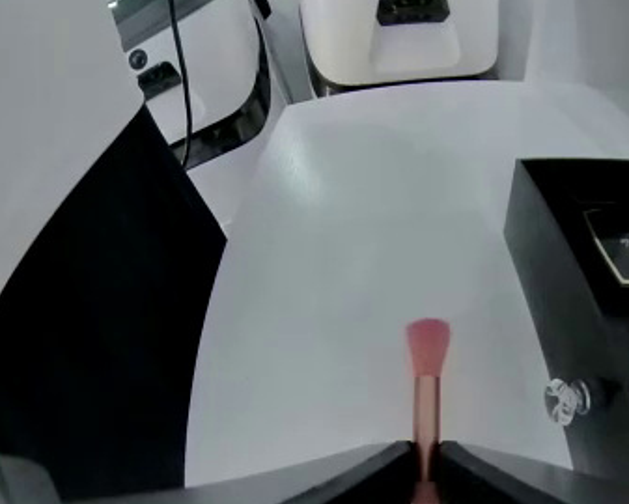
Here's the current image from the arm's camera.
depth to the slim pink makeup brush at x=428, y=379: 10.4 cm
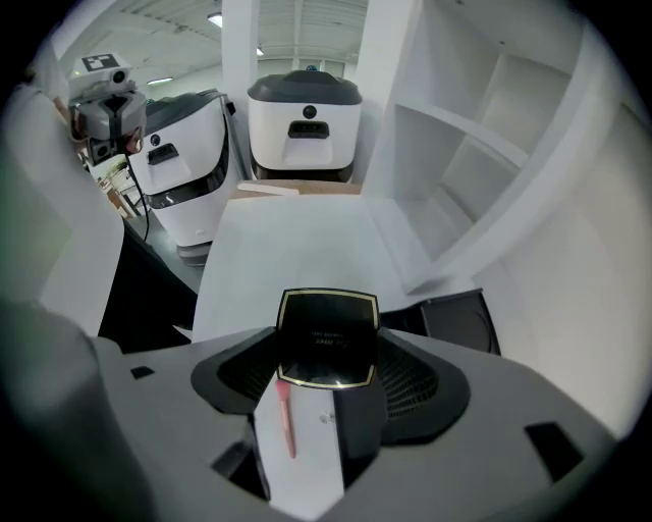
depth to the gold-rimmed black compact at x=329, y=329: 8.6 cm
